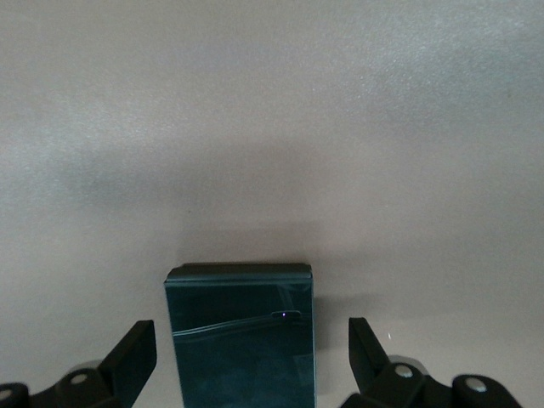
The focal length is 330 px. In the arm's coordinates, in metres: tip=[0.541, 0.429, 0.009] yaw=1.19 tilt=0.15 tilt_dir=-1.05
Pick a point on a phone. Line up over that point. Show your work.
Phone: pixel (238, 365)
Going straight down, the gripper lands at: (252, 325)
Offset right in the image ≈ -0.006 m
Offset up in the image ≈ -0.017 m
Image right, in the arm's axes = (cos(yaw), sin(yaw)) = (cos(1.19), sin(1.19)) = (0.372, 0.928)
Image up, in the arm's axes = (-sin(yaw), cos(yaw)) = (-0.928, 0.372)
Move = offset right × image right + offset up × image up = -0.006 × (0.372, 0.928) + (-0.017) × (-0.928, 0.372) = (0.014, -0.012) m
Target = tip + move = (0.541, 0.429) + (0.014, -0.012) = (0.555, 0.417) m
Distance to move = √(0.014² + (-0.012)²) = 0.018 m
Lined up already (within 0.02 m)? 0.018 < 0.02, so yes
